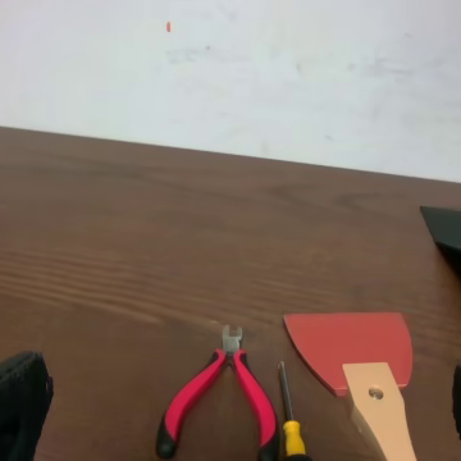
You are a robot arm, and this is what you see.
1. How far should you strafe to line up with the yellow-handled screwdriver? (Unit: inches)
1.0 in to the right or so.
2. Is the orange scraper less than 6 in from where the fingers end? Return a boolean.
false
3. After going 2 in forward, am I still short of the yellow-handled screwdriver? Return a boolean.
true
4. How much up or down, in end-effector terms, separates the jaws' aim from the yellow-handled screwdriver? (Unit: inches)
Should be 5.8 in down.
